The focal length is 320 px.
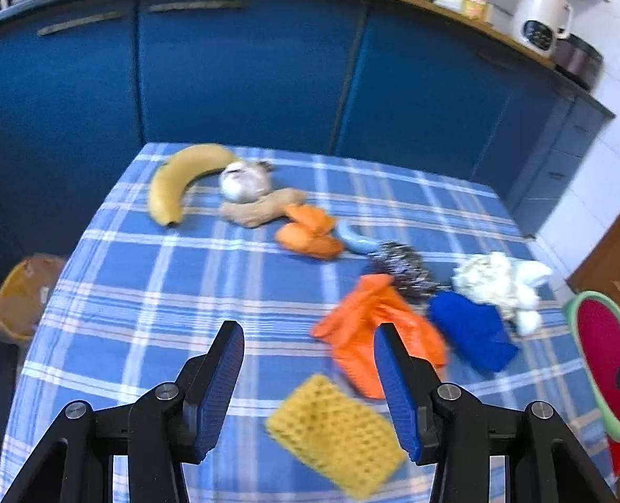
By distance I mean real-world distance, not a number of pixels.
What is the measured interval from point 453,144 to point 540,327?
0.590m

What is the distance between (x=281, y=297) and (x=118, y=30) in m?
0.471

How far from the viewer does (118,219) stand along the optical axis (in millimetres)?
298

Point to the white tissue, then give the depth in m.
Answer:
[502,281], 0.262 m

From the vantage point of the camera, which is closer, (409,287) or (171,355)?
(171,355)

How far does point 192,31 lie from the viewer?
39.5cm

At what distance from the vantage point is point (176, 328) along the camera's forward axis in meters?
0.232

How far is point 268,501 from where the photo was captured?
0.157 meters

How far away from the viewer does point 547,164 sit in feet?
3.092

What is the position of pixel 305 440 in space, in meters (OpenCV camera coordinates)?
(-0.003, 0.117, 0.176)

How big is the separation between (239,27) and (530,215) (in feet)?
4.392

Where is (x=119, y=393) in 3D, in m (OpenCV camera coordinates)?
(-0.135, 0.102, 0.184)

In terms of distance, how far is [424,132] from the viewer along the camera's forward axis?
68.8cm

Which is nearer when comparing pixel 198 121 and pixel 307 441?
pixel 307 441

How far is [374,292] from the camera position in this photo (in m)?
0.235

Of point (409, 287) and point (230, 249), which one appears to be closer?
point (409, 287)

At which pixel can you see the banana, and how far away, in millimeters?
(178, 180), 319 millimeters

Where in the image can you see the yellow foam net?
(335, 437)

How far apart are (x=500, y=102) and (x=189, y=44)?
0.741 meters

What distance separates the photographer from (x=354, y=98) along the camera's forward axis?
57.6 cm
